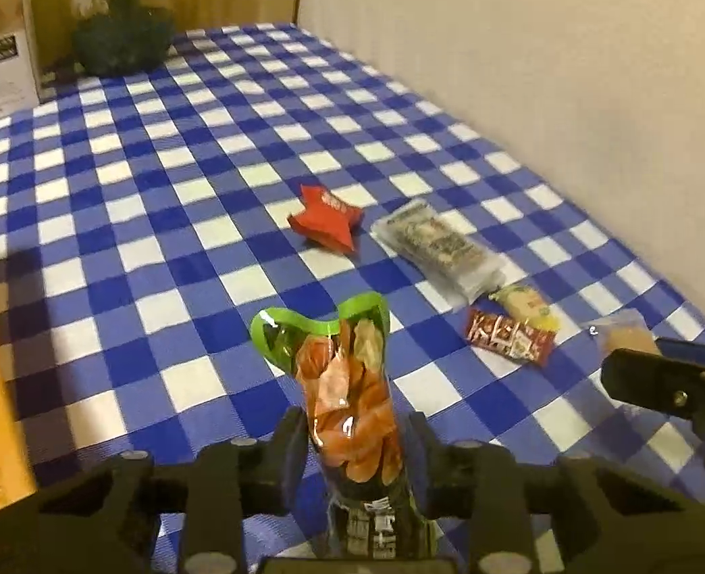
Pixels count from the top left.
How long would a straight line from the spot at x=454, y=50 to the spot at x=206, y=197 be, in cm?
30.8 centimetres
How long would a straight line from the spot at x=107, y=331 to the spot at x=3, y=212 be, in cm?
17.0 centimetres
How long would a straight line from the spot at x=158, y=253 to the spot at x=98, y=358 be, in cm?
8.9 centimetres
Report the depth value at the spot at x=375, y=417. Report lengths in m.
0.139 metres
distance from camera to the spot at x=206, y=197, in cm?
36.1 centimetres
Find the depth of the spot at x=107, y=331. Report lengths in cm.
26.2 centimetres
